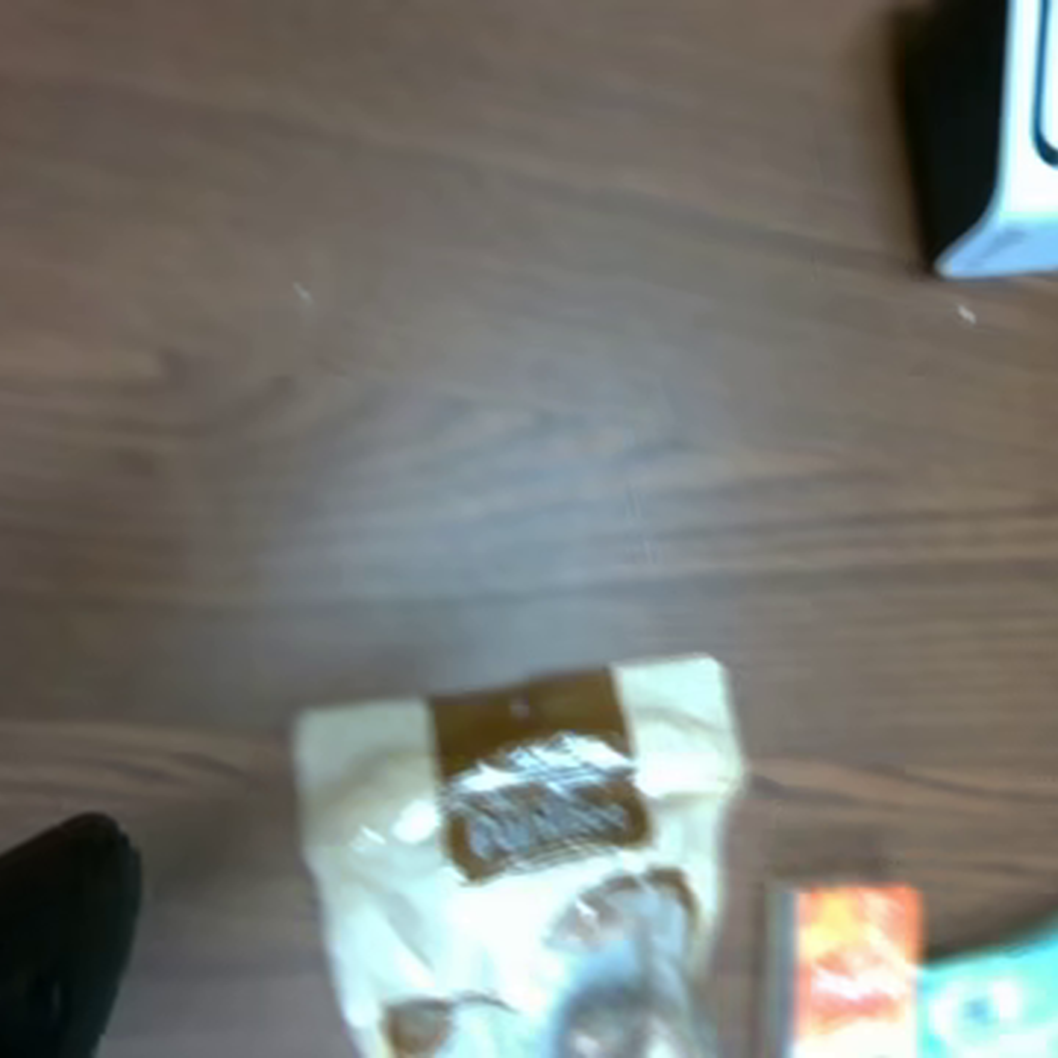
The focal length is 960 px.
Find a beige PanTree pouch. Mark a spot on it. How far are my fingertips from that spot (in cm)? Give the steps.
Where the fingertips would meet: pixel (617, 869), depth ≈ 9.5 cm
Beige PanTree pouch: pixel (515, 806), depth ≈ 31.6 cm
Ahead = object depth - fingertip depth = 31.6 - 9.5 = 22.1 cm
Right of the fingertips ≈ -3.6 cm
Down from the fingertips ≈ 5.7 cm
Total distance = √(ahead² + right² + down²) = √(22.1² + (-3.6)² + 5.7²) = 23.1 cm
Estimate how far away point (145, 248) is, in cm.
31.5
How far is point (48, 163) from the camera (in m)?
0.308
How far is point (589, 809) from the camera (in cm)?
32.2
